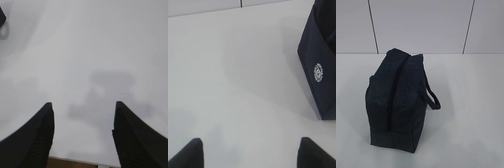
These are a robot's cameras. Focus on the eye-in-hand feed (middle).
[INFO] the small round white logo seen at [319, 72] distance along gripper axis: 293 mm.
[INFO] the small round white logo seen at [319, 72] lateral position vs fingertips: Right: 131 mm.
